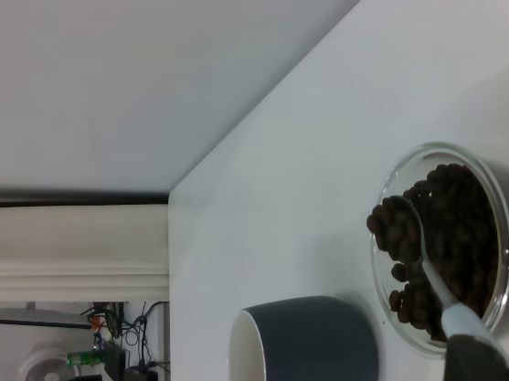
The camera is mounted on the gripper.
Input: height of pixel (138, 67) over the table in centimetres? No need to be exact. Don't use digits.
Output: Thirteen centimetres.
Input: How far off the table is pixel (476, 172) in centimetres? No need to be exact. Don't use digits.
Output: Seven centimetres.
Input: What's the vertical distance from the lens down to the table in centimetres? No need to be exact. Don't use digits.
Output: Twenty-three centimetres.
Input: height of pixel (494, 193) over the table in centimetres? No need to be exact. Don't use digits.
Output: Seven centimetres.
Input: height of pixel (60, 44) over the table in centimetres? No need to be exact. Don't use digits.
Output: Twenty centimetres.
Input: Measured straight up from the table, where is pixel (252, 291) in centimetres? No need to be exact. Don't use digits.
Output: Zero centimetres.
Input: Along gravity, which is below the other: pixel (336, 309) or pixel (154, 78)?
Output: Pixel (336, 309).
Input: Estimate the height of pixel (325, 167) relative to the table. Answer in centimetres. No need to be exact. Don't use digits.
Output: Zero centimetres.
